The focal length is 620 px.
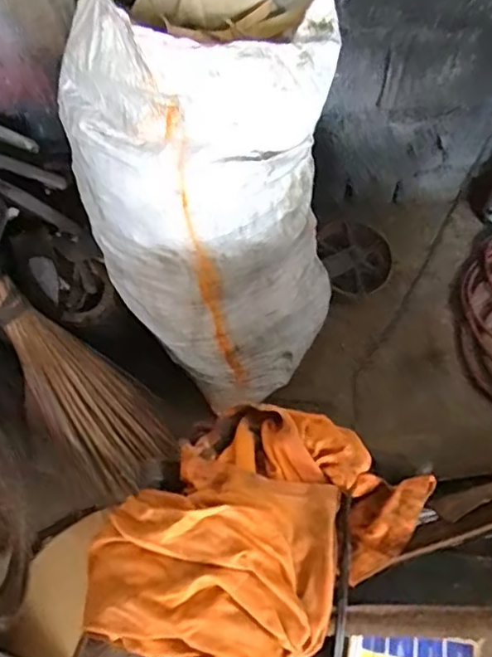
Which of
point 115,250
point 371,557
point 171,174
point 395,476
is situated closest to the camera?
point 371,557

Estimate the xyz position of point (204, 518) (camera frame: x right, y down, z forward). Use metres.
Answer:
(-0.037, 0.165, 0.554)

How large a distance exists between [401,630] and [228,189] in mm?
582

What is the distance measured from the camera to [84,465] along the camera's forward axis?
129.7 cm

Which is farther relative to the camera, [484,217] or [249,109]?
[484,217]

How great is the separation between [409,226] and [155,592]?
1406mm

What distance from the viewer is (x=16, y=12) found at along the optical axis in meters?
1.069

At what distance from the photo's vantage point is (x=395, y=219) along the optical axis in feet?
5.612

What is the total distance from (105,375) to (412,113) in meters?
0.904

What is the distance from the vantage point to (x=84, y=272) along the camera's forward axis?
120.4 centimetres

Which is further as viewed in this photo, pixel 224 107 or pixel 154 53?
pixel 224 107

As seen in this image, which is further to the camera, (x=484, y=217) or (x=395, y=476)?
(x=484, y=217)

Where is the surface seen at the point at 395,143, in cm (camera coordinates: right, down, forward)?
(36.7, -45.5, 148.5)

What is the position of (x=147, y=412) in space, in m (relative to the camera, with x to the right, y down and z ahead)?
(-0.205, 0.174, 1.302)

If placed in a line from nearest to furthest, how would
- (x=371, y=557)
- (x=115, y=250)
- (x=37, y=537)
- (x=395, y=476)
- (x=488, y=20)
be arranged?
(x=371, y=557), (x=395, y=476), (x=115, y=250), (x=488, y=20), (x=37, y=537)

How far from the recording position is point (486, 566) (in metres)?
0.642

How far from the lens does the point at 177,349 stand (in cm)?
125.9

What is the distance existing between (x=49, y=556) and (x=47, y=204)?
0.715m

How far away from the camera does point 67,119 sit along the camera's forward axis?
905 mm

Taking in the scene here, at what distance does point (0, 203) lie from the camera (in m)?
1.206

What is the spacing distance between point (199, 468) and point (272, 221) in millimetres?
477

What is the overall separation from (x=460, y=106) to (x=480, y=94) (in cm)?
5.0

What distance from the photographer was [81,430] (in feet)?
4.181
